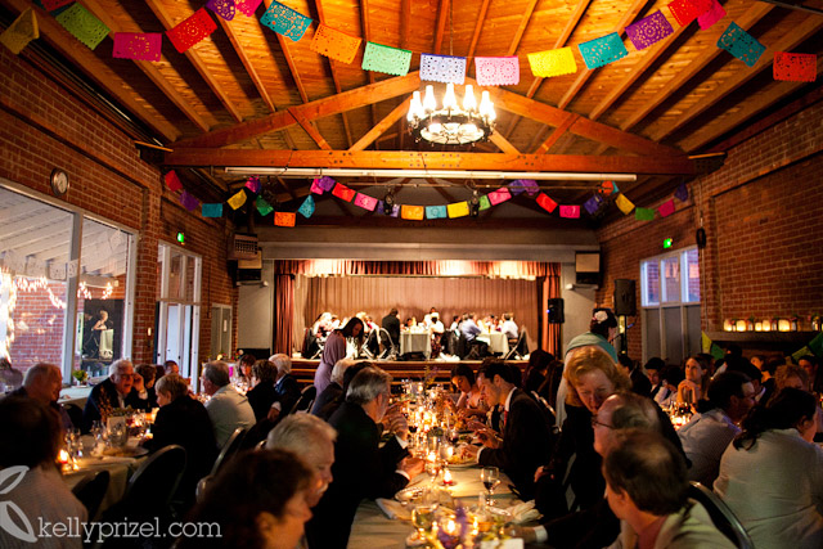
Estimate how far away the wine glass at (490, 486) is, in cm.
250.6
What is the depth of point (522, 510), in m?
2.352
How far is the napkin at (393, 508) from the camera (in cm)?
245.3
